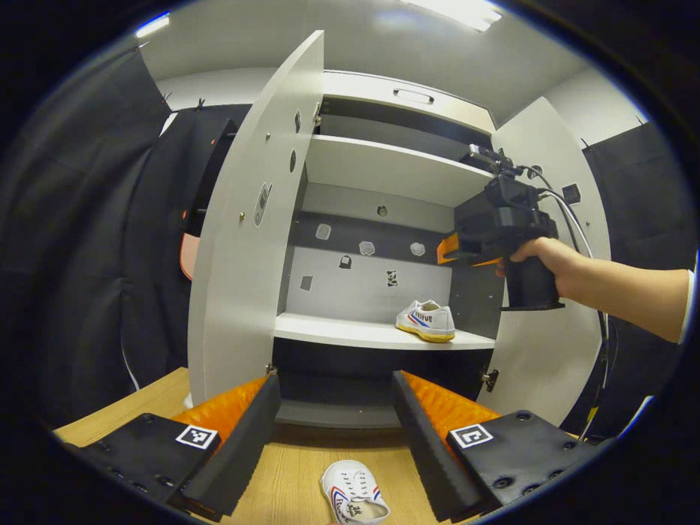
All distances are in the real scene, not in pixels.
* **pixel (x=209, y=323) to pixel (x=353, y=425) straight line:** 38.2 centimetres.
* **pixel (x=209, y=323) z-depth:** 14.0 centimetres.
* **pixel (x=157, y=200) distance from lens:** 68.1 centimetres.
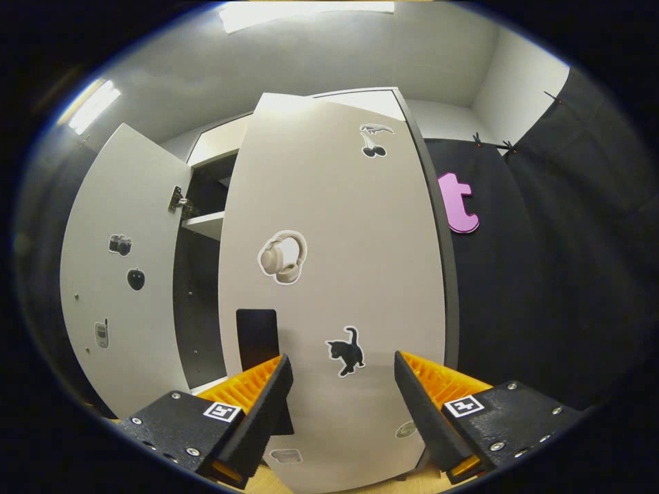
* **pixel (x=444, y=228) to pixel (x=374, y=333) straight line:** 17.5 centimetres.
* **pixel (x=444, y=228) z-depth:** 26.1 centimetres.
* **pixel (x=490, y=187) distance from lens:** 67.7 centimetres.
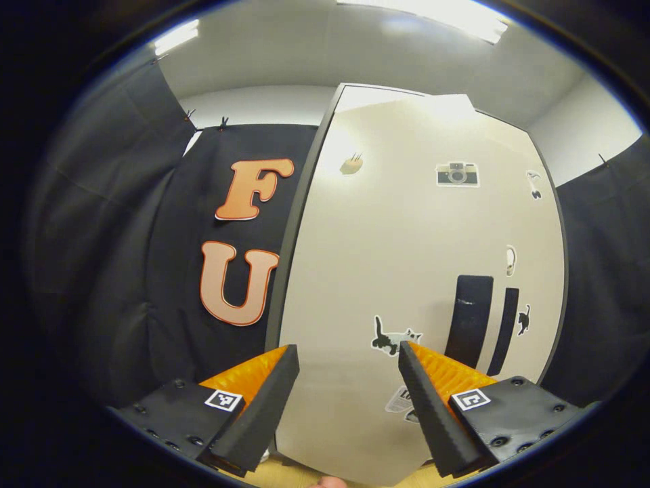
* **pixel (x=214, y=141) to pixel (x=339, y=127) straight line:** 87.9 centimetres.
* **pixel (x=209, y=269) z-depth:** 73.6 centimetres.
* **pixel (x=415, y=370) distance from lens:** 9.8 centimetres.
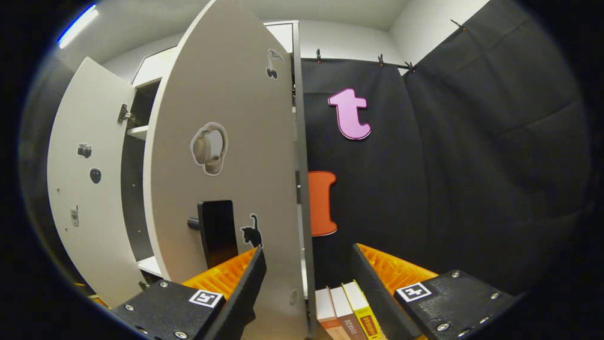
* **pixel (x=355, y=17) to pixel (x=425, y=200) straight line:** 192.8 centimetres.
* **pixel (x=355, y=17) z-depth:** 125.0 centimetres.
* **pixel (x=332, y=59) distance from lens:** 84.9 centimetres.
